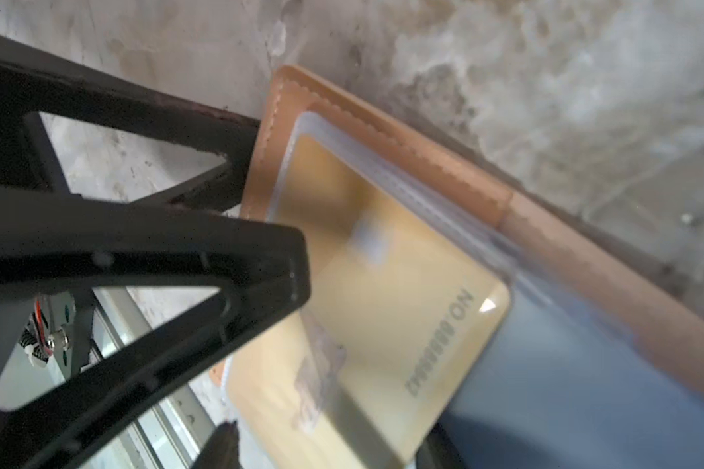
1. What's the horizontal offset of the gold card at <388, 321> from the tool tip in this view?
13 mm right
2. fingertips to the card holder at <664, 335>, full move in tool frame pls
51 mm right; 39 mm up; 12 mm back
3. Estimate how far from the lens the gold card at <388, 321> is.
91 mm
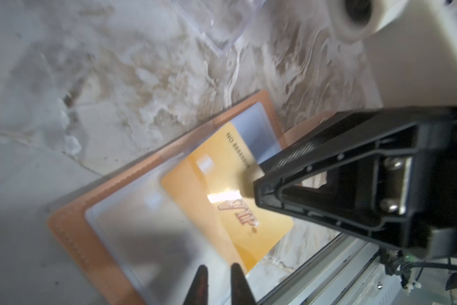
4. What's the horizontal offset of the holder at <74, 235> from the tool tip in this view?
71 mm left
5. Estimate how far from the lens the gold card at <243, 226> is.
127 mm
